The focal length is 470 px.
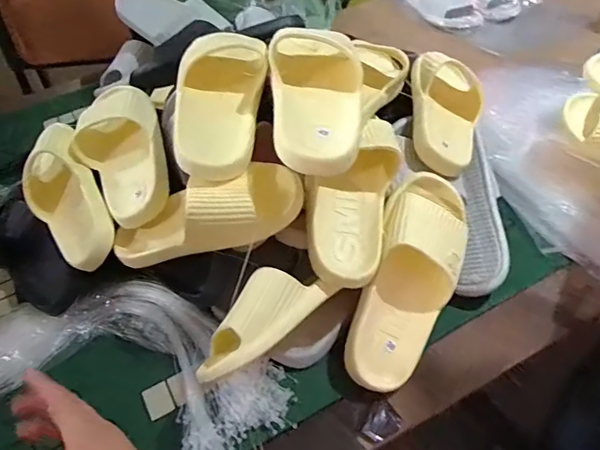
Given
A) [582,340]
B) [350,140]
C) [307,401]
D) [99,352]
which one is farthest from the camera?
[582,340]

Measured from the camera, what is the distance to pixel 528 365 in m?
1.099

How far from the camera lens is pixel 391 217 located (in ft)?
1.826

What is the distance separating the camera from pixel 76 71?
1.628 metres

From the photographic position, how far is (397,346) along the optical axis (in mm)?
533

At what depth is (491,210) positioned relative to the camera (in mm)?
627

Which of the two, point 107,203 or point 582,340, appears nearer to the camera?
point 107,203

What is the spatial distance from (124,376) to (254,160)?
0.992 feet

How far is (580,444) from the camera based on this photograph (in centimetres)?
80.8

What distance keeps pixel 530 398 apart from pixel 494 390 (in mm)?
74

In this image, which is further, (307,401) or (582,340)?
(582,340)

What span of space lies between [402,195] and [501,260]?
0.151 metres

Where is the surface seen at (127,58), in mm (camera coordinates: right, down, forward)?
(-339, -329, 907)

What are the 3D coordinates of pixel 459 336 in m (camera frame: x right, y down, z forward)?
(0.188, 0.132, 0.572)

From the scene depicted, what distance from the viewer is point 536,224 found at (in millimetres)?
680

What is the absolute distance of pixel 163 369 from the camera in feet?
1.822

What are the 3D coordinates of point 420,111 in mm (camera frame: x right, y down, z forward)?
(158, -149, 632)

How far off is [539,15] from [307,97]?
85.7 cm

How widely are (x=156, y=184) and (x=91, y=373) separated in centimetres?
24.4

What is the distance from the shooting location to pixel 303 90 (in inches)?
20.14

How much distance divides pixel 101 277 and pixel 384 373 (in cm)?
36.3

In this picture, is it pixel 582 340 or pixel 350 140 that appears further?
pixel 582 340

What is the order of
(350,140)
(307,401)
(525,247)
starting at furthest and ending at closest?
(525,247) → (307,401) → (350,140)
